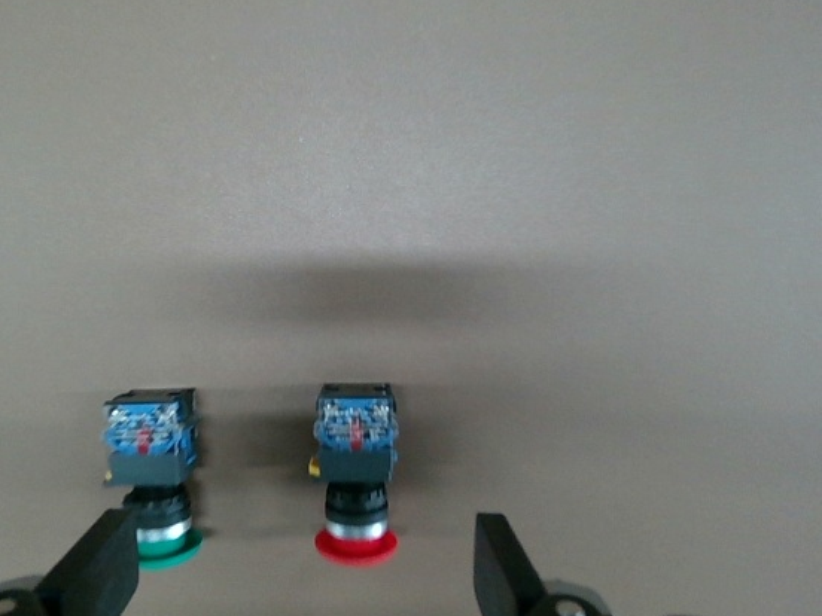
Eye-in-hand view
Which of the red cap seen at column 358, row 543 or the green button seen at column 154, row 473 could be slid left, as the camera sees it, without getting any closer to the other?
The green button
Which way should the wrist shift in the image, right or left, to go from hovering above the red cap seen at column 358, row 543 to hovering above the green button seen at column 154, row 473?
Left
